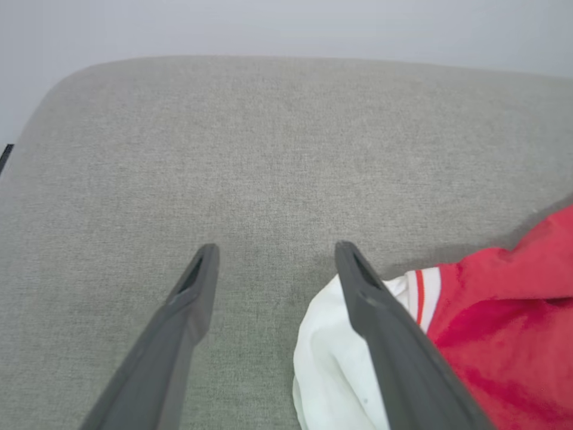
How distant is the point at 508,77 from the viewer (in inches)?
12.71

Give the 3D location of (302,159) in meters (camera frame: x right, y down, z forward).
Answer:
(0.013, -0.049, 0.257)

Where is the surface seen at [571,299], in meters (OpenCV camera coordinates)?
(0.183, 0.054, 0.187)

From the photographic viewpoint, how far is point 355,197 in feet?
0.776

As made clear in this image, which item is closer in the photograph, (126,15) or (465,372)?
(465,372)

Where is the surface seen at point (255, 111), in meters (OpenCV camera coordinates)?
(-0.031, -0.101, 0.286)

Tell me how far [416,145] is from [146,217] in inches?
9.38

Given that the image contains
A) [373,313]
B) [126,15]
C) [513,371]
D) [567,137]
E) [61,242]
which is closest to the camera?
[373,313]

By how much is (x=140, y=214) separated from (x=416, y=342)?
224 mm

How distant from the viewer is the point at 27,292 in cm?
20.5

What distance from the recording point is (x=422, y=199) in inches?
9.26

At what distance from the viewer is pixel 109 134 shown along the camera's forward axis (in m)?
0.278

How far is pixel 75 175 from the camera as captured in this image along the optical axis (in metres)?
0.255

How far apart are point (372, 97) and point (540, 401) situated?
0.267m

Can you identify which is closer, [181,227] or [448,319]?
[448,319]

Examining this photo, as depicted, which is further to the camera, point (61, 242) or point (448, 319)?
point (61, 242)

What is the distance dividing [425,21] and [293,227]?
384 mm

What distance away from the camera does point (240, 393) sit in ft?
0.580

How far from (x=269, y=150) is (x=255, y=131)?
0.027 meters

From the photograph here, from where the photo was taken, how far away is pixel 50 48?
0.426 meters

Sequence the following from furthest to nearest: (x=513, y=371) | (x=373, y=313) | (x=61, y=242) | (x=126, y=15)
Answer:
(x=126, y=15), (x=61, y=242), (x=513, y=371), (x=373, y=313)

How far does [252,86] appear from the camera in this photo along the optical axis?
1.005 ft

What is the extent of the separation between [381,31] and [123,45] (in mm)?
384
